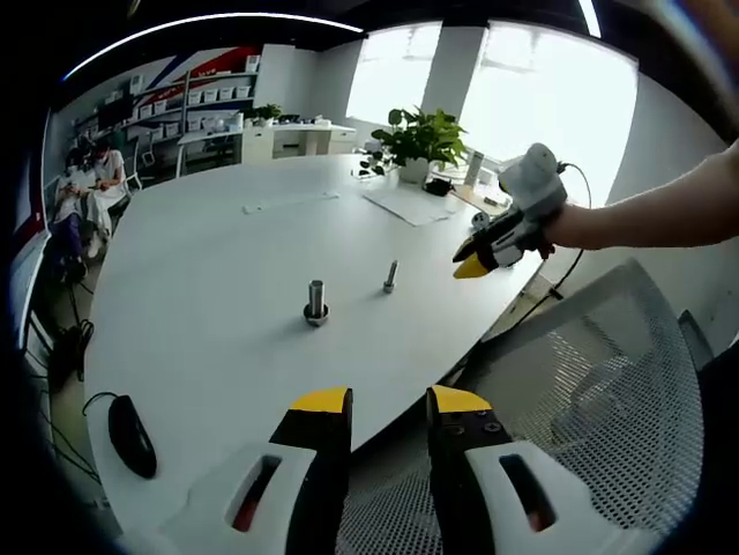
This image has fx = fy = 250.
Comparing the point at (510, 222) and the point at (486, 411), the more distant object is the point at (510, 222).
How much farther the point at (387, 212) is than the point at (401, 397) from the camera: 42.7 centimetres.
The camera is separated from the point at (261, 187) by 70.7 centimetres.
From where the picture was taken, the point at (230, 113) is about 349.9 centimetres away.
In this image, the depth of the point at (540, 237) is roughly 24.5 centimetres.
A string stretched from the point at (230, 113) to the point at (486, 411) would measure 602.6 centimetres.
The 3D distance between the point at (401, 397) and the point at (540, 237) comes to 25.8 centimetres.
